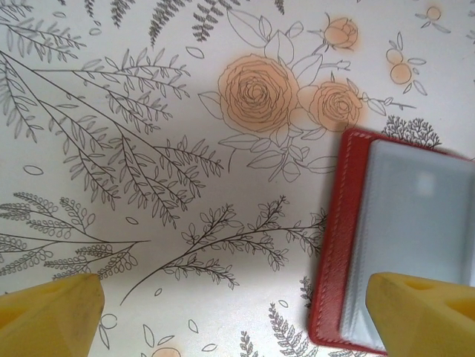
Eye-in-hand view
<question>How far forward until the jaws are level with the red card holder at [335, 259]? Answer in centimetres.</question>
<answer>3.5</answer>
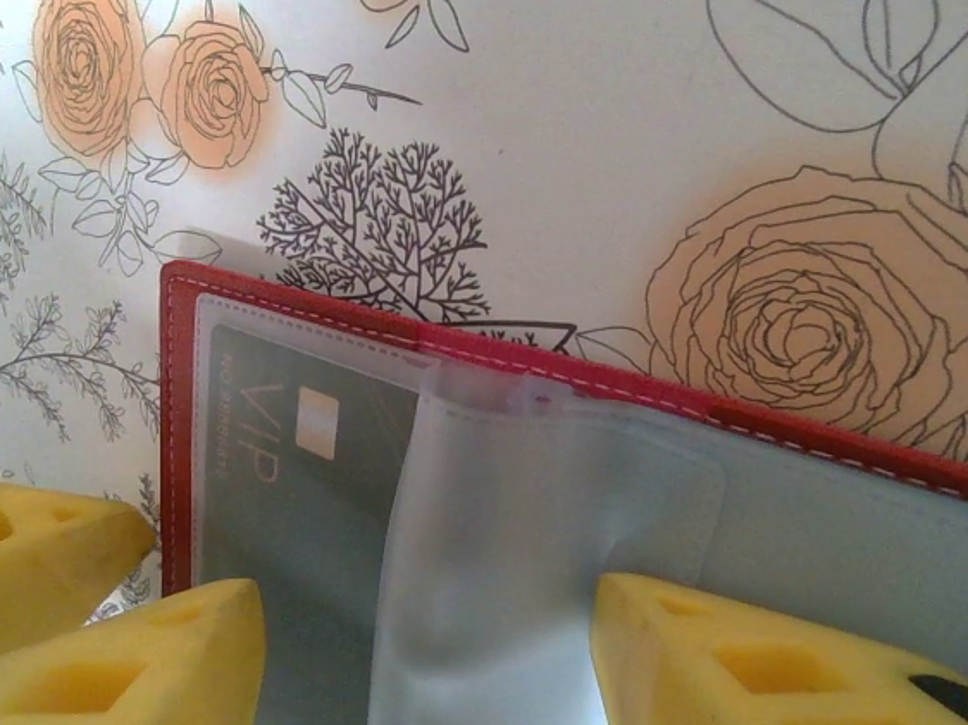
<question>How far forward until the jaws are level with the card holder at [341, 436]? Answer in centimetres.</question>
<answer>2.5</answer>
